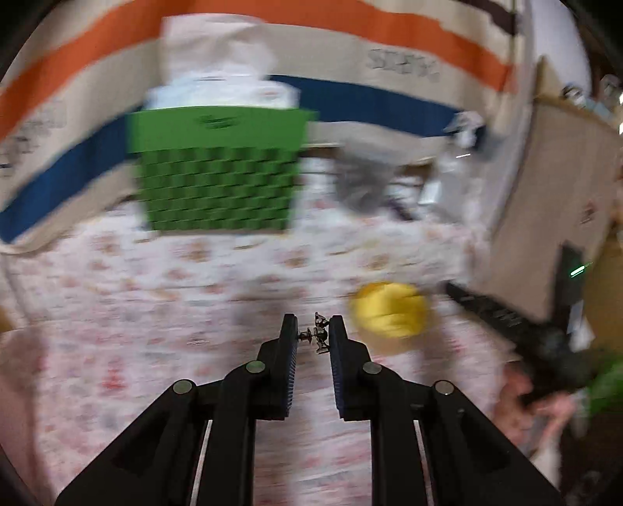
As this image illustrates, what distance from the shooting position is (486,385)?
0.281 m

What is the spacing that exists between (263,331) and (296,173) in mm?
206

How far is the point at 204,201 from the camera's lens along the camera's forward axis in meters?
0.232

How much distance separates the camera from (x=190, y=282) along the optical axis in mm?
317

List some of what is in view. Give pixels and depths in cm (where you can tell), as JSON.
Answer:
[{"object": "small silver earring", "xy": [317, 337]}, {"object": "yellow-lined box", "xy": [389, 309], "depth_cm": 36.2}, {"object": "printed cloth", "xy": [155, 311], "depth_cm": 28.7}]

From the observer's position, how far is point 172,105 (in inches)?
6.82

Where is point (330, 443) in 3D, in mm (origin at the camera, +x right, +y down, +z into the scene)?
(23, 199, 203)

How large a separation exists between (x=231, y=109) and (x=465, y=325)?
517 millimetres

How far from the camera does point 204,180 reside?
0.710 ft

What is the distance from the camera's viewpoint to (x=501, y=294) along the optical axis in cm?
36.1

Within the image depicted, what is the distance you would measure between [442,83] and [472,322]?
46.2 cm

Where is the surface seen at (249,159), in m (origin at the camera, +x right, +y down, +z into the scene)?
(-0.060, -0.098, 0.215)

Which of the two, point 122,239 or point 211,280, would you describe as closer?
point 122,239

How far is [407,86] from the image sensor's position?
0.266 metres

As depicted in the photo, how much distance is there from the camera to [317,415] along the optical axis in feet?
0.732

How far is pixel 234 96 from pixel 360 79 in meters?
0.209

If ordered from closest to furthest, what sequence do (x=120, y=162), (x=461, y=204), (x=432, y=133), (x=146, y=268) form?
1. (x=120, y=162)
2. (x=146, y=268)
3. (x=432, y=133)
4. (x=461, y=204)

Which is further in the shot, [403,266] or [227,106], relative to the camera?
[403,266]
